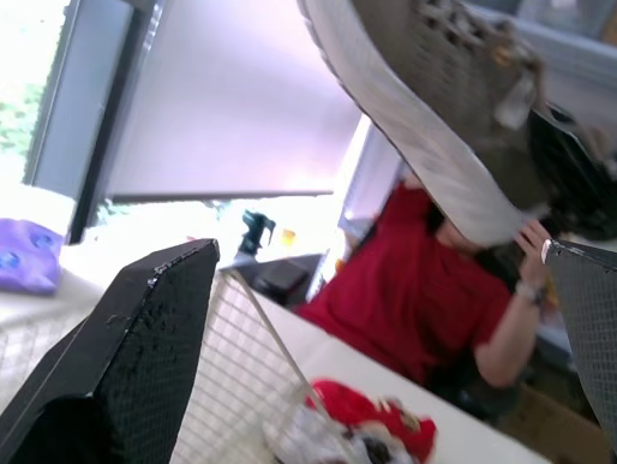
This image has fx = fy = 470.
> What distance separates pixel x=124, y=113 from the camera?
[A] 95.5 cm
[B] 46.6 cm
A
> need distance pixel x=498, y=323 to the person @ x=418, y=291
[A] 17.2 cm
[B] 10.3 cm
A
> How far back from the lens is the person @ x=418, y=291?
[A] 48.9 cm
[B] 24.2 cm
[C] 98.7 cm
C
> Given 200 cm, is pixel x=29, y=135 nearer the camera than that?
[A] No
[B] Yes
B
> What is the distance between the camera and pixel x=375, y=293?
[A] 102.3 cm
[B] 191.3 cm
A
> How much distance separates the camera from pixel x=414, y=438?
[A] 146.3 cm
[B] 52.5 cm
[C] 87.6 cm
B
